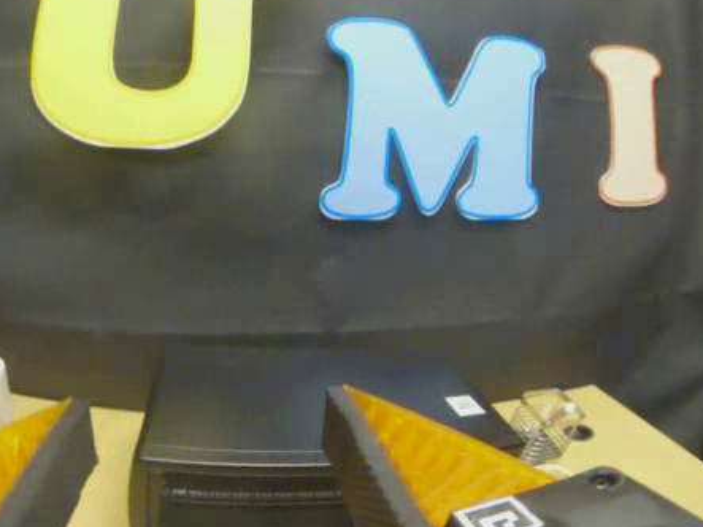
Question: Depth of pixel x=19, y=516 from the viewer? Give it in meters. Round it. Number only.
Answer: 0.08

Question: For pixel x=449, y=480 and pixel x=183, y=362, which is farther from the camera?
Answer: pixel x=183, y=362

Question: Could you estimate how far the black electric oven near x=270, y=419 is from the camera? Give it in meters. Round it. Number only.
Answer: 0.45

Question: What distance is pixel x=67, y=10 from the camera at? Give it in meters. Round it. Number only.
Answer: 0.53

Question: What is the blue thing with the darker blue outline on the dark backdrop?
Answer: A letter M

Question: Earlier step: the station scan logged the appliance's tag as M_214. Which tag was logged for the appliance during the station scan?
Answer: The appliance's tag was logged as M_214.

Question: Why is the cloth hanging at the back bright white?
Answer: It isn't white; it's black.

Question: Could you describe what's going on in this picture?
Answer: A gripper with orange pads and dark fingers reaches toward a light wooden table holding a black boxy appliance and a clear patterned glass. Behind the table hangs a dark cloth decorated with large colourful letters.

